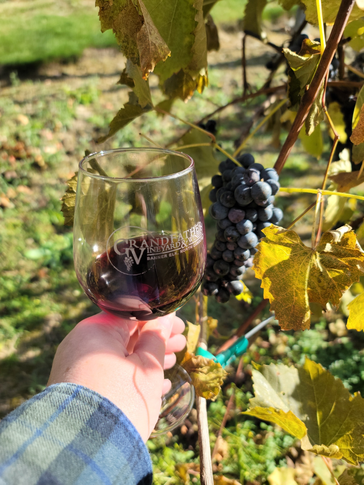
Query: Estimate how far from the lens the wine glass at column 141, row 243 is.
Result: The depth is 39.6 centimeters.
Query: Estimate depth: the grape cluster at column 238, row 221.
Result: Estimated at 42.8 centimeters.
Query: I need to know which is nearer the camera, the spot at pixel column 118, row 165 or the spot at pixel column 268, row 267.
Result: The spot at pixel column 268, row 267 sits closer.
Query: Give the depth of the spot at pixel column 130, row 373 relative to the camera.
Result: That's 37.8 centimeters.
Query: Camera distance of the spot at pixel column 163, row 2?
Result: 40.2 centimeters.
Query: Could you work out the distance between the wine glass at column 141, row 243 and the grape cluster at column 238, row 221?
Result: They're about 7.8 centimeters apart.
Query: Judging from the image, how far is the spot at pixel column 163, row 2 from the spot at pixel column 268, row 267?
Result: My estimate is 19.6 centimeters.
